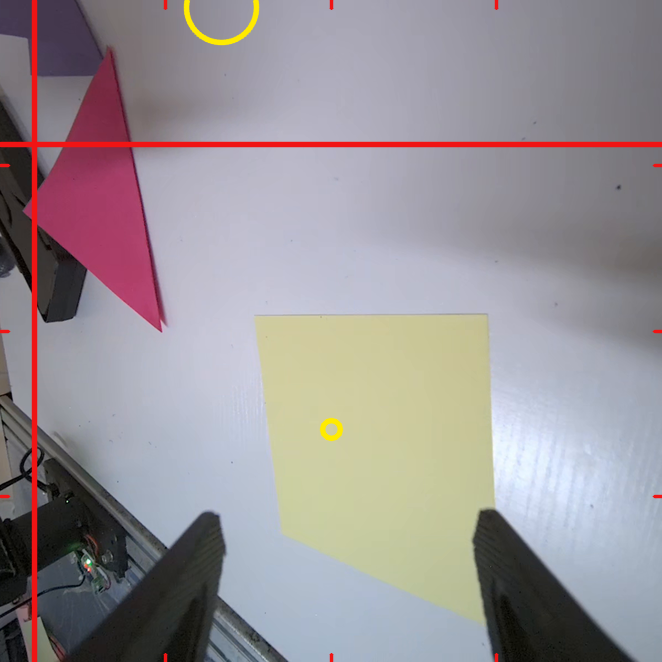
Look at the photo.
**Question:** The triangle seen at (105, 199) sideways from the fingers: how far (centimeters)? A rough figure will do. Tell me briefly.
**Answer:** Around 18 centimeters to the left.

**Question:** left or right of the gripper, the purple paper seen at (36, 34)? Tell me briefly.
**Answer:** Looks like left.

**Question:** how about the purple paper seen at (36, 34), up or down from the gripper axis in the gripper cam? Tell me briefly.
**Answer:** Up, in the image.

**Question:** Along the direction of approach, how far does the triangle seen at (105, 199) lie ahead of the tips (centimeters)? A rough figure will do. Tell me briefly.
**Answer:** Approx. 23 centimeters.

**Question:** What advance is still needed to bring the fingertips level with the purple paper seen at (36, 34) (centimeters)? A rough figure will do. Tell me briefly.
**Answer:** Close to 29 centimeters.

